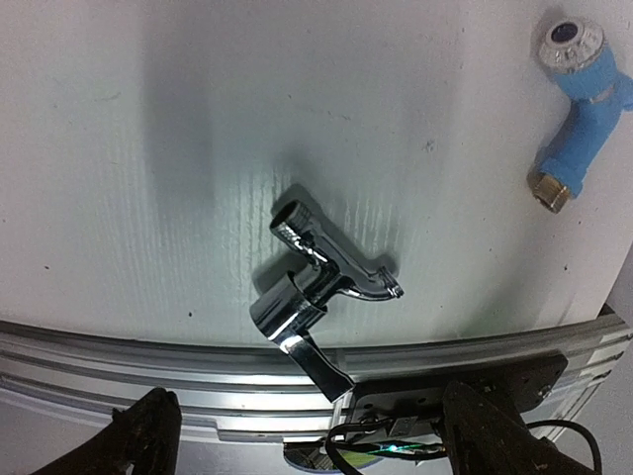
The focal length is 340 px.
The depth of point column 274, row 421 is 0.23 m.
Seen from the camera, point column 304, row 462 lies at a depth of 0.26 m.
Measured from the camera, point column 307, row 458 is 0.26 m away.
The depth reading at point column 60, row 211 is 0.15 m.
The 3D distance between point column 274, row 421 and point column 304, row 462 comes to 0.08 m.
